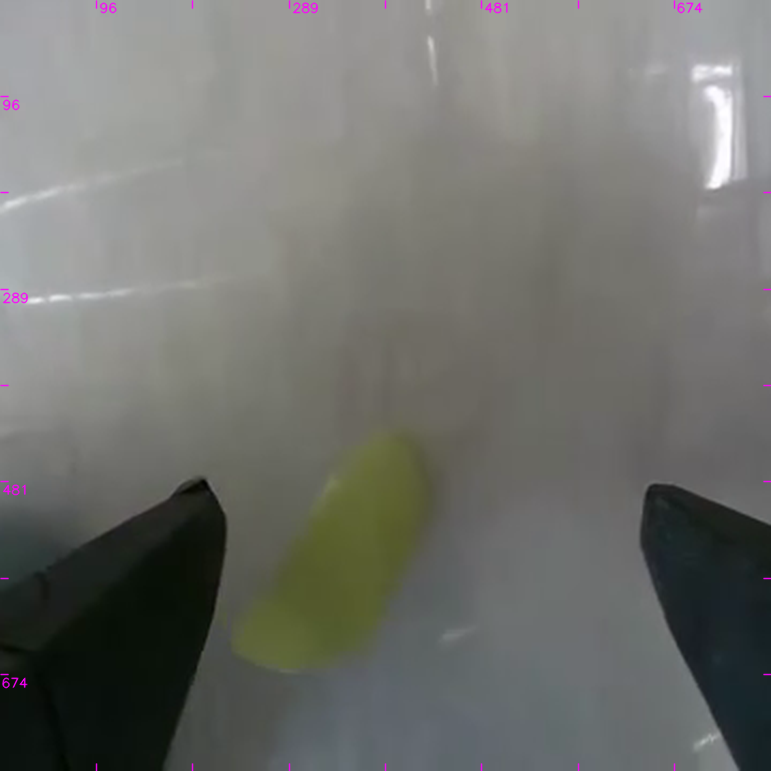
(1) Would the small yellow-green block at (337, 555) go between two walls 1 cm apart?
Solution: No
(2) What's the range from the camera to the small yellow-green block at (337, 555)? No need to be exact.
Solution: I'd say 14 cm.
